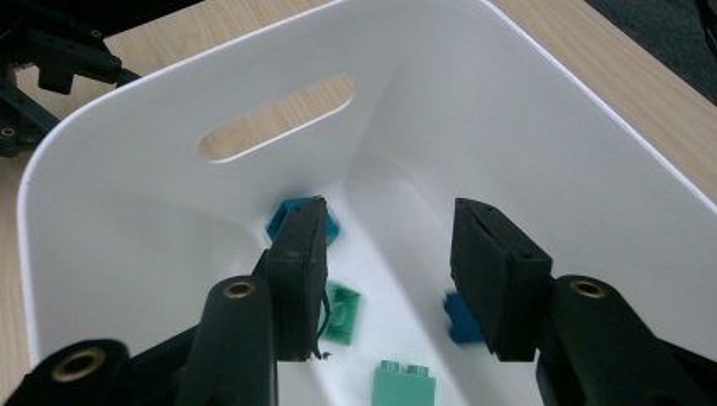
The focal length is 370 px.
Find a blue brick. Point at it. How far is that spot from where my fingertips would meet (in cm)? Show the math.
Where the fingertips would meet: pixel (386, 231), depth ≈ 11.2 cm
Blue brick: pixel (460, 318), depth ≈ 22.4 cm
Ahead = object depth − fingertip depth = 22.4 − 11.2 = 11.2 cm
Right of the fingertips ≈ 5.4 cm
Down from the fingertips ≈ 6.2 cm
Distance = √(ahead² + right² + down²) = √(11.2² + 5.4² + 6.2²) = 13.9 cm
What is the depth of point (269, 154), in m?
0.20
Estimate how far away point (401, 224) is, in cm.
25.5
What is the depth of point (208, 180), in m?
0.19
